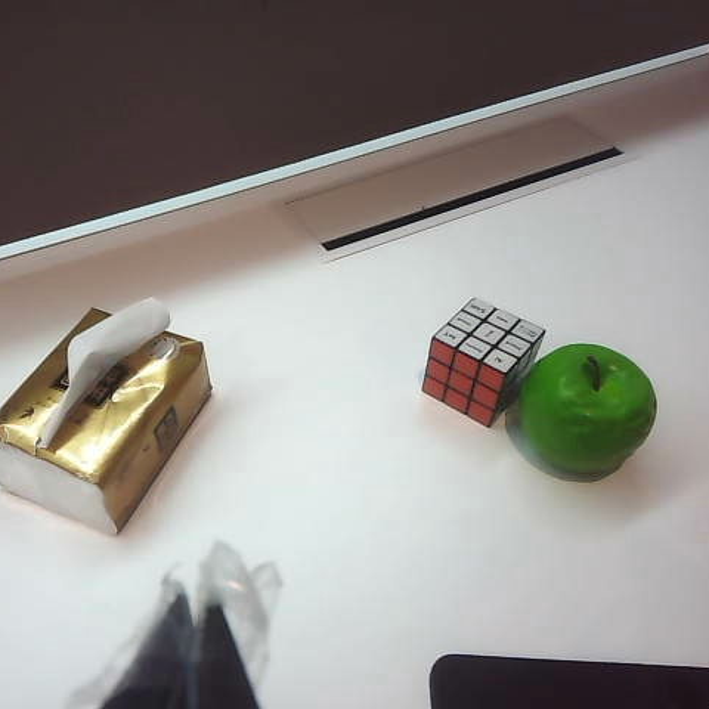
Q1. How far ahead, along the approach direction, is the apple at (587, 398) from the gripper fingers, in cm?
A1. Roughly 28.8 centimetres.

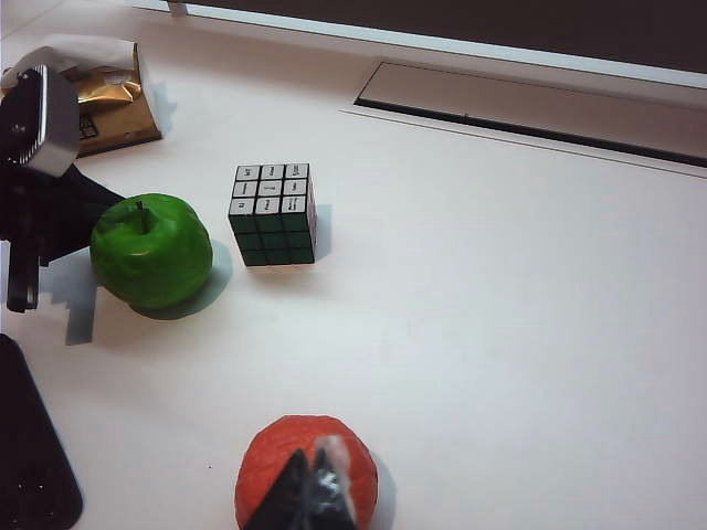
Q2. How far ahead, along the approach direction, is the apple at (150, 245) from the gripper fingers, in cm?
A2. Roughly 22.2 centimetres.

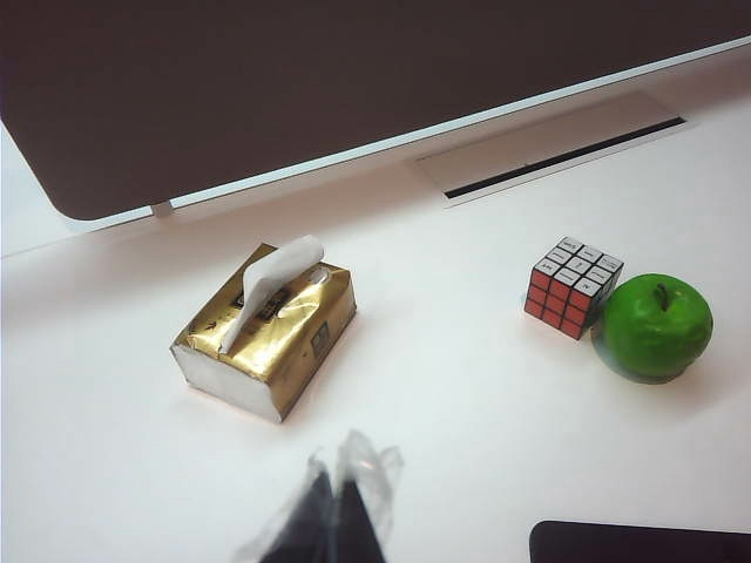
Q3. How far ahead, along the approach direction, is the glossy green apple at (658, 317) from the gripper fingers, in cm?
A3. Roughly 28.5 centimetres.

